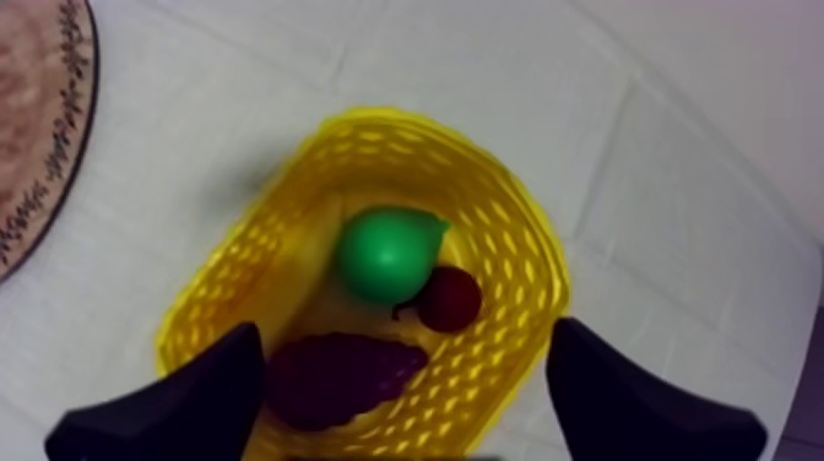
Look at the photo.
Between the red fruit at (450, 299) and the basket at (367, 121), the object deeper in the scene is the red fruit.
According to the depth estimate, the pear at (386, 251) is 27.8 cm from the camera.
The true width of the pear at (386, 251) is 5.9 cm.
